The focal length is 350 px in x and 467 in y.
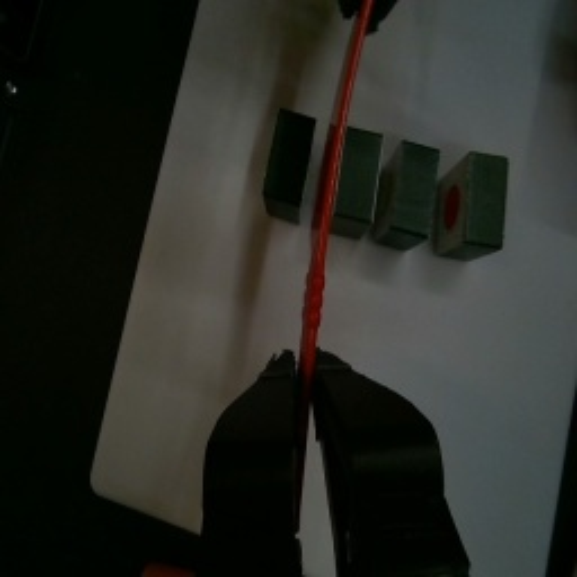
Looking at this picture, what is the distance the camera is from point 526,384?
21.8 cm

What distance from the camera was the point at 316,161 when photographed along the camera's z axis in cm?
22.8

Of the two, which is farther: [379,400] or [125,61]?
[125,61]

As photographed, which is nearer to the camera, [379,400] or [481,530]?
[379,400]

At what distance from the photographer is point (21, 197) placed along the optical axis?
230mm

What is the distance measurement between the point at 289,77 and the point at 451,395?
0.185 metres

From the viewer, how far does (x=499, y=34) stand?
232 mm

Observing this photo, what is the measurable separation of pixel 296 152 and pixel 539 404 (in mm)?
189

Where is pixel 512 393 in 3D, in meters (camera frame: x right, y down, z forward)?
(0.138, 0.048, 0.217)

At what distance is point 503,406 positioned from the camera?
21.7 cm

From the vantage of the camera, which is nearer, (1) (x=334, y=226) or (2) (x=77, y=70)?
(1) (x=334, y=226)

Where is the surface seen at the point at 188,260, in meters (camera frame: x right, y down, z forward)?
(-0.066, -0.014, 0.225)

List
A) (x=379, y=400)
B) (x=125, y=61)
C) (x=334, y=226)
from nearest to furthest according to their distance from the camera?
(x=379, y=400) → (x=334, y=226) → (x=125, y=61)

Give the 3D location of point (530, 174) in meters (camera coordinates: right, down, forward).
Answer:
(0.155, -0.056, 0.226)

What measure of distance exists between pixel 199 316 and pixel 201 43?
137mm

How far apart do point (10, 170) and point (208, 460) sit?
248 mm

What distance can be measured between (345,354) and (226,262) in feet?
0.443

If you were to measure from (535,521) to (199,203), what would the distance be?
0.255 m

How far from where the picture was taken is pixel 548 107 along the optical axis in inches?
9.00

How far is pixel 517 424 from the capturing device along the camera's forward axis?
21.6cm

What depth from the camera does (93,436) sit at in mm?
220

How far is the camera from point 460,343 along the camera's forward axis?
0.721 feet

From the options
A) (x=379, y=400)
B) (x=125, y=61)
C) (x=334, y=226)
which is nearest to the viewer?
(x=379, y=400)
